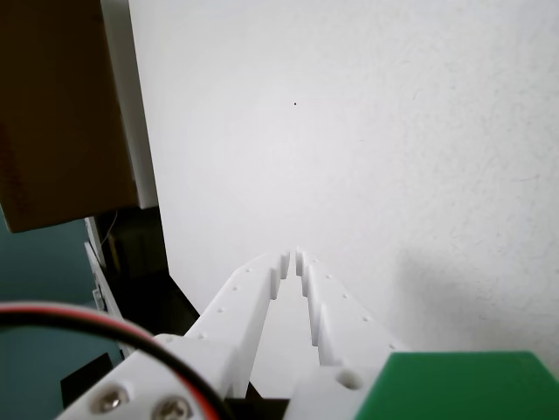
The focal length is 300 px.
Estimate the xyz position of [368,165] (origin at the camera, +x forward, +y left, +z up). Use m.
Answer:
(0.149, -0.044, 0.024)

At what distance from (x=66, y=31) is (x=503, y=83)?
709 mm

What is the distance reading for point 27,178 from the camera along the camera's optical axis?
0.610 m

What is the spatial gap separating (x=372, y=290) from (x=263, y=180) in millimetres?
104

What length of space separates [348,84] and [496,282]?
4.15 inches

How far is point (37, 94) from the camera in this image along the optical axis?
56.9 centimetres

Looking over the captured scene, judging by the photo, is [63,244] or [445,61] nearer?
[445,61]

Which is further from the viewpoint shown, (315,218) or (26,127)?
(26,127)

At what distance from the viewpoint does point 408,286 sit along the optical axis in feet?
0.483

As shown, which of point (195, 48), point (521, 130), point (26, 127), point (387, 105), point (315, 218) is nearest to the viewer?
point (521, 130)

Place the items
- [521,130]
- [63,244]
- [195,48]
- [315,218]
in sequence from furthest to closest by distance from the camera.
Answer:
[63,244], [195,48], [315,218], [521,130]

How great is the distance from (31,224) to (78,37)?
1.272 feet

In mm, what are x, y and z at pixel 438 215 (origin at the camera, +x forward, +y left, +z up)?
(125, -66, -1)

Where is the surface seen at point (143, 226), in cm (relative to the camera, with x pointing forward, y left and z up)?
(216.9, 95.5, -8.4)

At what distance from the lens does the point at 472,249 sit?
0.121m

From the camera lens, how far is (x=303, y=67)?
0.532ft

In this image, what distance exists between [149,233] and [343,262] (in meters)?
2.178

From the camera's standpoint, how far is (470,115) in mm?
107

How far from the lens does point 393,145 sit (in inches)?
5.34

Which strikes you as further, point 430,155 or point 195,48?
point 195,48

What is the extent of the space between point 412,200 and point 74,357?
105.44 inches

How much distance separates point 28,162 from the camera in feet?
1.972

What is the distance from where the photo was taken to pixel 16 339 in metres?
2.078
